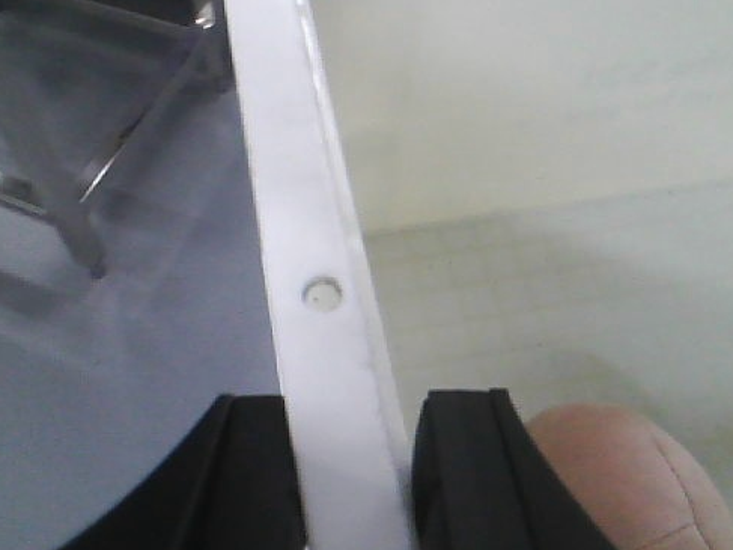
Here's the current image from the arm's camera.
(1) Check whether the distance from the camera to the surface at column 447, row 154 is below 10 centimetres. Reply YES or NO.
Solution: NO
(2) Determine whether the surface at column 313, row 397 or the surface at column 533, row 106 is closer to the camera.
Solution: surface at column 313, row 397
(3) How far from the camera would you say the surface at column 371, row 24 is (cm)?
Solution: 26.6
(4) Please report the distance between the lens and the surface at column 626, row 318. (Unit: cm)
Solution: 36.1
(5) Which is nearer to the camera, would you say: the surface at column 226, row 427 or the surface at column 572, row 27?
Solution: surface at column 226, row 427
(6) How distant is the surface at column 313, row 397 from the surface at column 226, row 427 (cm)?
Solution: 1.4
